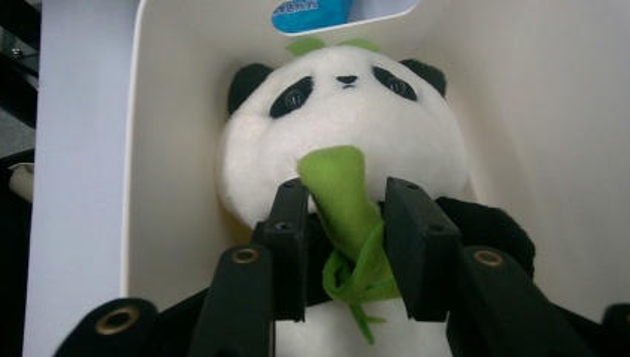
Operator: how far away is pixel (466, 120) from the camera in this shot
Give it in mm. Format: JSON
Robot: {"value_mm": 223}
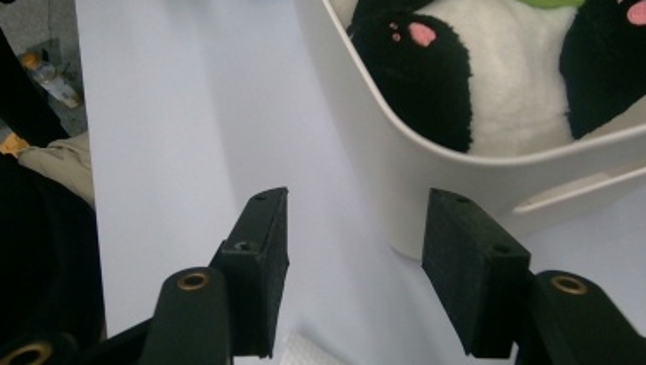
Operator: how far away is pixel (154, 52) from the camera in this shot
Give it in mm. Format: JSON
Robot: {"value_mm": 351}
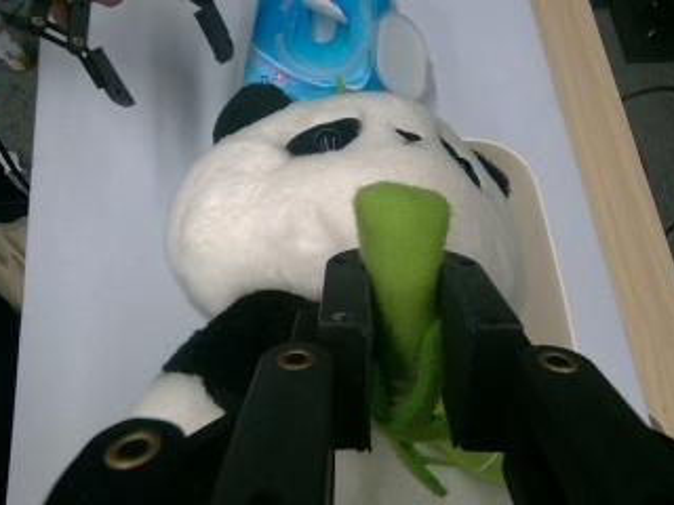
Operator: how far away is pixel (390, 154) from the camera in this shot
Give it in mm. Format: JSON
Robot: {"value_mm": 132}
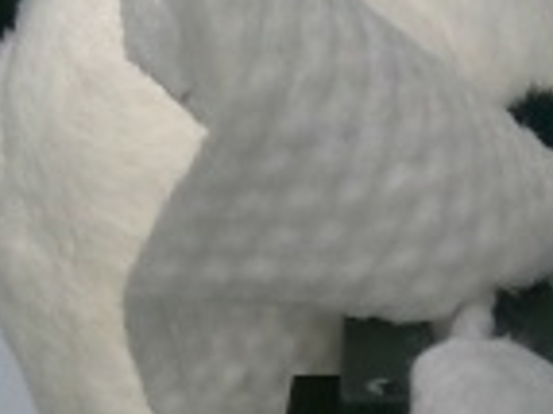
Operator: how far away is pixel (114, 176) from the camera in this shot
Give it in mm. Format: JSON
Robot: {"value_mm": 105}
